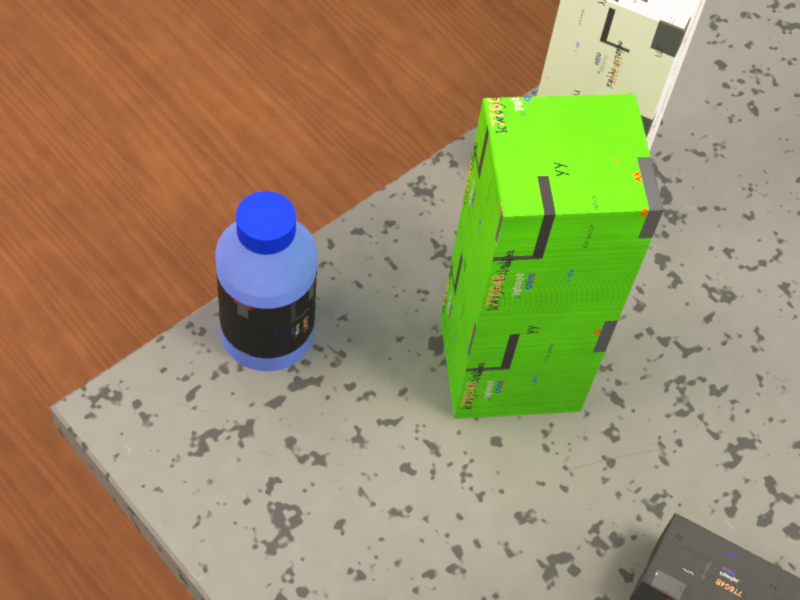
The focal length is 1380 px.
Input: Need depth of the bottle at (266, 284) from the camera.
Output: 70.3 cm
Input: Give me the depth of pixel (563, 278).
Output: 64.9 cm
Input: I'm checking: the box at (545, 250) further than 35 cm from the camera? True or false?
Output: true
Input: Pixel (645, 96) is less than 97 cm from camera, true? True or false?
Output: true
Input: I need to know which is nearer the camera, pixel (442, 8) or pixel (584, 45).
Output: pixel (584, 45)
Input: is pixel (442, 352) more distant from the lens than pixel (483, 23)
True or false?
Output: false
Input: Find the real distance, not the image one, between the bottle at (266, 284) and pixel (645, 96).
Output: 22.1 cm
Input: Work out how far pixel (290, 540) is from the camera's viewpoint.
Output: 72.2 cm
